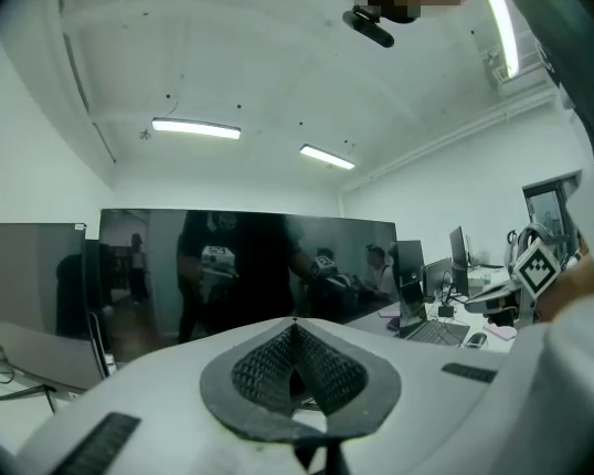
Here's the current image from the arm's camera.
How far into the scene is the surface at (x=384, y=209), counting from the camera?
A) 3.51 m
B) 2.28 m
A)
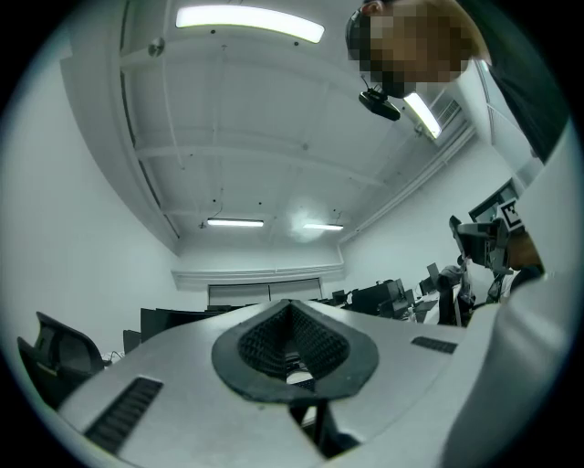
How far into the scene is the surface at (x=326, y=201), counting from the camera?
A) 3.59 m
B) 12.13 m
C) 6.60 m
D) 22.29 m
A)
